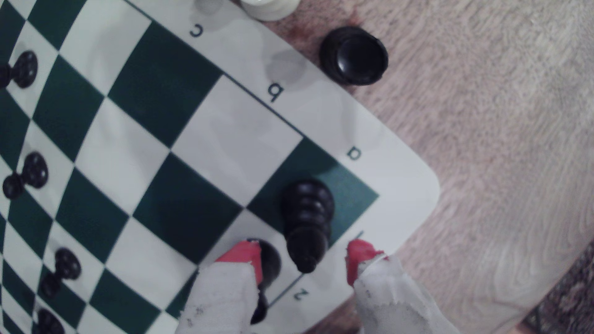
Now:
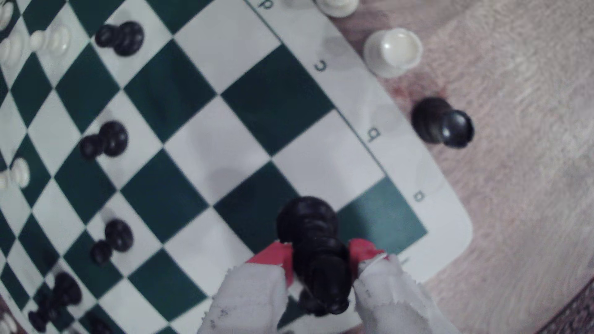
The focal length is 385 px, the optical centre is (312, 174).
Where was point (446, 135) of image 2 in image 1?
[343, 70]
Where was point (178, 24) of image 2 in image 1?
[61, 39]
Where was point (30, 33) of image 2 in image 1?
out of view
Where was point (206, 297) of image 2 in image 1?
[160, 311]
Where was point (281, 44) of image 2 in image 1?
[152, 21]
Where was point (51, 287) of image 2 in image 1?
[37, 324]
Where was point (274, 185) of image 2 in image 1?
[181, 176]
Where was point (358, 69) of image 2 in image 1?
[238, 20]
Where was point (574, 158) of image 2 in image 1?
[557, 67]
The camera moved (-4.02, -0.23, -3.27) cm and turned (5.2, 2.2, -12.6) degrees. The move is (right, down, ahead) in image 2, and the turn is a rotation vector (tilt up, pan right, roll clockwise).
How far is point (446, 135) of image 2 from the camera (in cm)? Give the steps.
Match in image 1: (343, 70)
Lens distortion: too large to triangulate
Depth by eye ~ 13.5 cm
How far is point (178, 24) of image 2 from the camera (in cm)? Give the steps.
Match in image 1: (61, 39)
Lens distortion: too large to triangulate
Depth by eye ~ 15.8 cm
